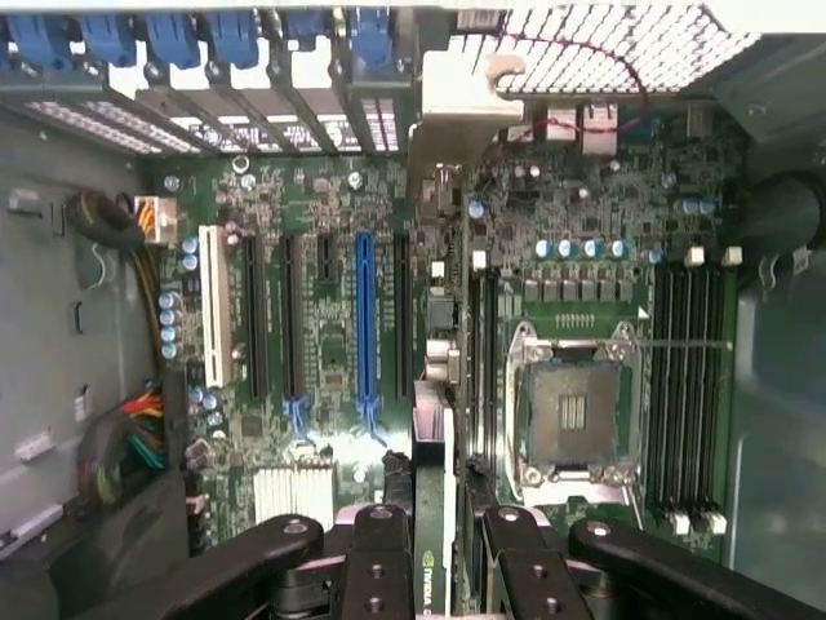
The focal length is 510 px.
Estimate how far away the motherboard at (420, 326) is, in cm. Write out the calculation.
Real size ≈ 31.5 cm
Edges: (162, 321), (732, 334)
Apparent size = √((732 - 162)² + (334 - 321)²) = 570 px
Distance from the camera = focal length · real size / apparent size = 510 · 31.5 / 570 = 28.2 cm
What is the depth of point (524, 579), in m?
0.08
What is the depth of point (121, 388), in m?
0.26
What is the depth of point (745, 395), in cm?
27.7
